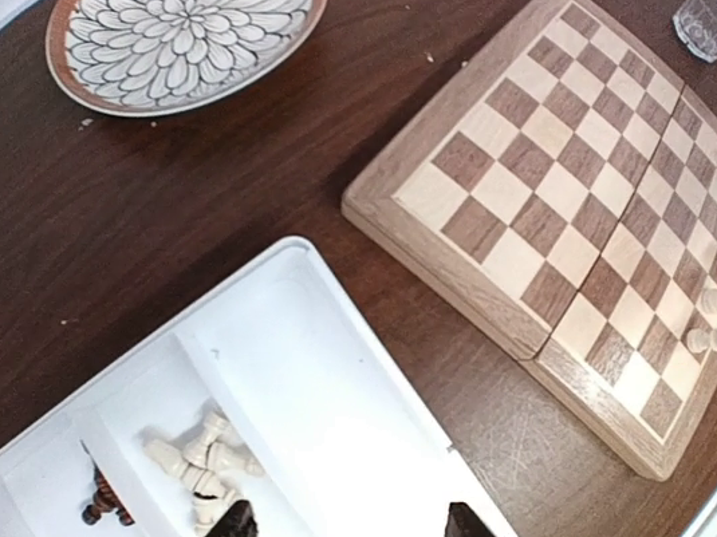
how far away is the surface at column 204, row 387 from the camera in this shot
9.5 in.
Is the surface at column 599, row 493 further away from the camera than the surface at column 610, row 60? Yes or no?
No.
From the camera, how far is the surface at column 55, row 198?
10.2 in.
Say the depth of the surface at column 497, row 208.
10.1 in.
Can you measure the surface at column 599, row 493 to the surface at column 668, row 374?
3.7 in.
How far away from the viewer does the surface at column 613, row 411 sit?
9.4 in.
